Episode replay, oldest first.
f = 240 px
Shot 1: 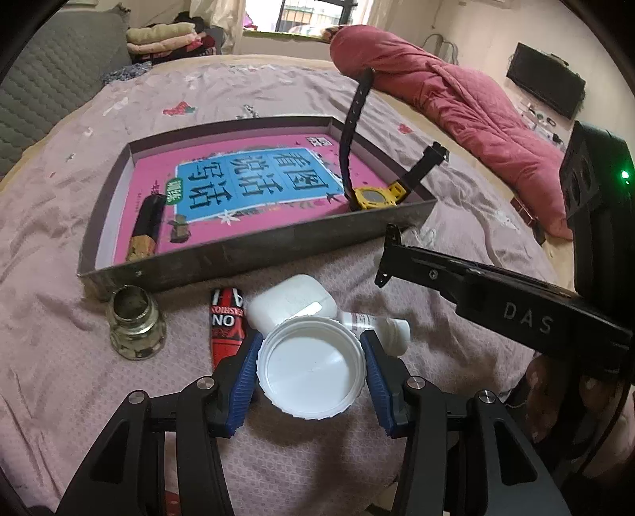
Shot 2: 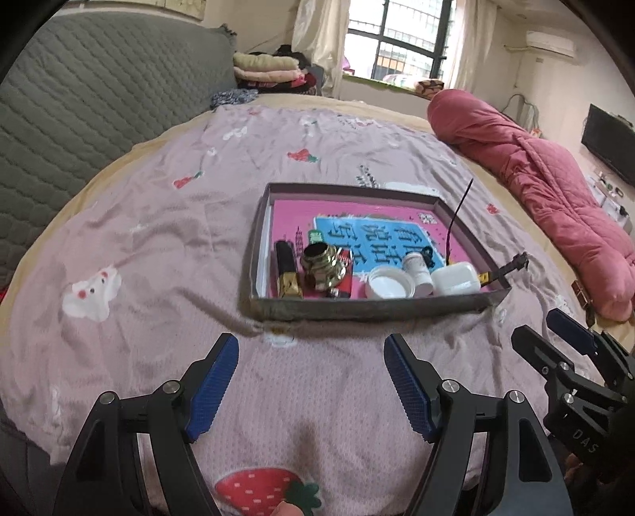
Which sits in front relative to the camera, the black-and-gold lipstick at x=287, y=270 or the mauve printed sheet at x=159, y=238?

The black-and-gold lipstick.

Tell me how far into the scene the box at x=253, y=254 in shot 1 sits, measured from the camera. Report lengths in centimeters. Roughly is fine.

I'd estimate 16 cm.

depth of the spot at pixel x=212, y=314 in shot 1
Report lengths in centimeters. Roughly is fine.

Around 15 cm.

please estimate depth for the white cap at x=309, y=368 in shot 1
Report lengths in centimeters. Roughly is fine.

I'd estimate 11 cm.

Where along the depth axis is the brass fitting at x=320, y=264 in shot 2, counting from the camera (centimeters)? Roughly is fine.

23 cm from the camera.

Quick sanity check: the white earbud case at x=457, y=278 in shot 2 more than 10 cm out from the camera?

Yes

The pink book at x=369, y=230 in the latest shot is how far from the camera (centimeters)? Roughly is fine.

Close to 33 cm.

